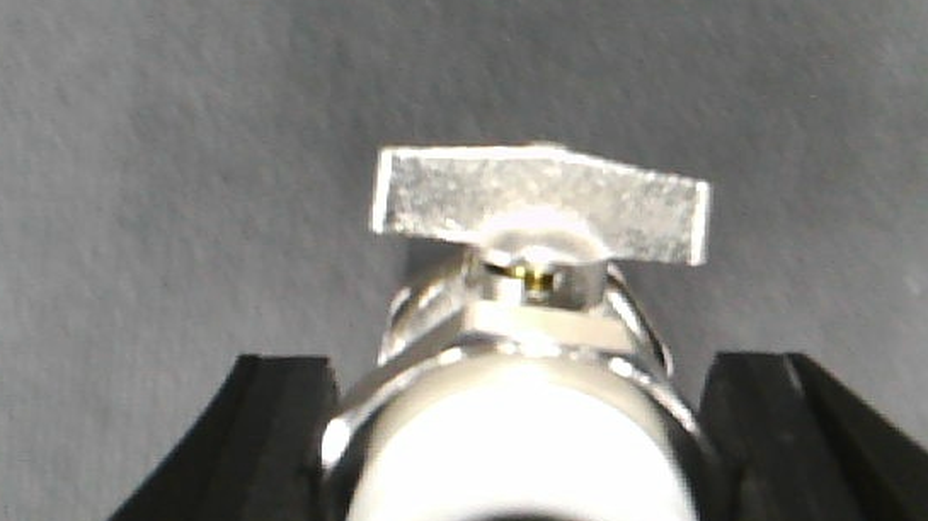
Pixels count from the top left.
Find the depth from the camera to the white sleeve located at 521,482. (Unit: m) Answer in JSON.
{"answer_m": 0.087}
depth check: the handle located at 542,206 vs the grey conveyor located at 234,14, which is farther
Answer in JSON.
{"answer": "grey conveyor"}
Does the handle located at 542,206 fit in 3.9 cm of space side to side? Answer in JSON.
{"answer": true}
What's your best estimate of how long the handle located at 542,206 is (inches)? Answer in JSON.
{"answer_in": 2.0}
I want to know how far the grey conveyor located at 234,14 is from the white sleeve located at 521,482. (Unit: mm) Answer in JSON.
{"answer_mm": 127}
